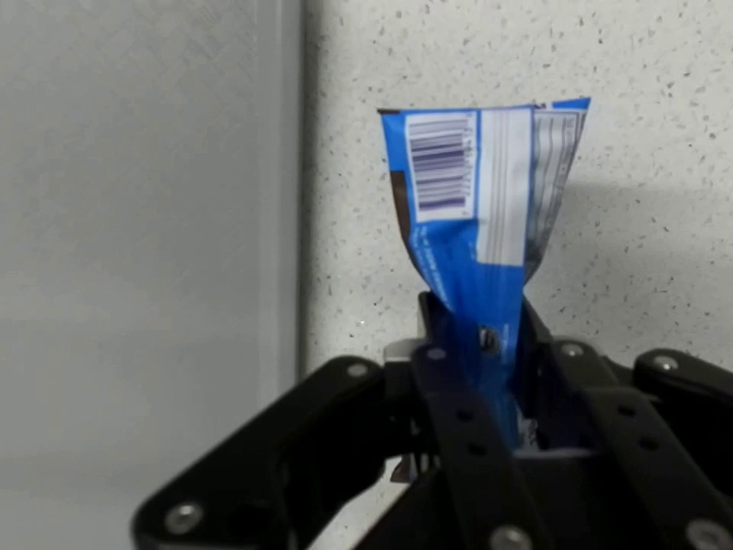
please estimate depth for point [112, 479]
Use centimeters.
30.7 centimeters or so.

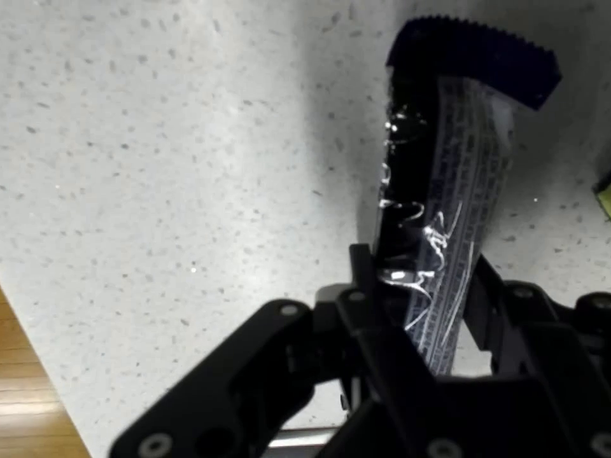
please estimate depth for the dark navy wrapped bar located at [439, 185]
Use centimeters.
13.5 centimeters or so.

